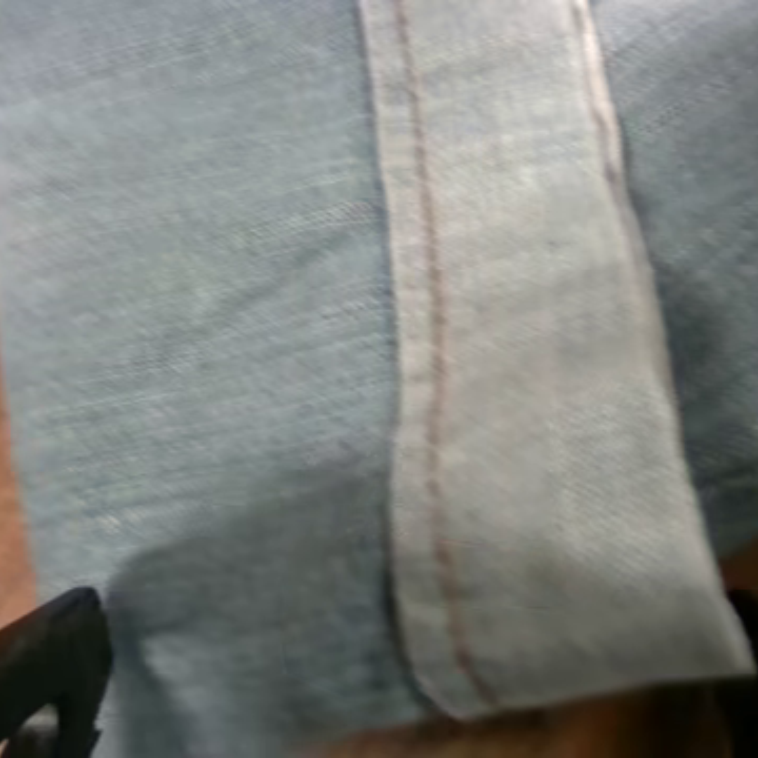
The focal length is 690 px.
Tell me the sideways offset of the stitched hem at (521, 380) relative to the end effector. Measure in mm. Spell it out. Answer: right by sixteen millimetres
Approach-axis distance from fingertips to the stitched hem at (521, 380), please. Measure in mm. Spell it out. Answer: nineteen millimetres
